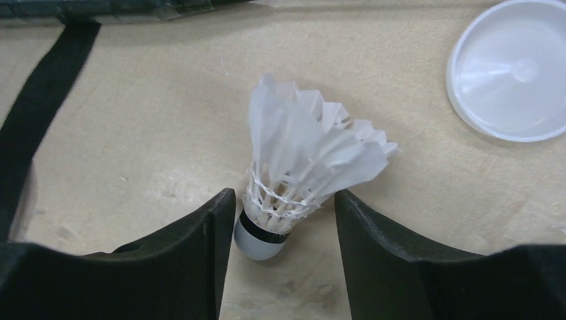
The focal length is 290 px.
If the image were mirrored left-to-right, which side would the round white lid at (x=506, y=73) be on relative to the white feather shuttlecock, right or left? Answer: left
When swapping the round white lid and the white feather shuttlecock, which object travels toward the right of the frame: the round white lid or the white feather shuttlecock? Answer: the white feather shuttlecock
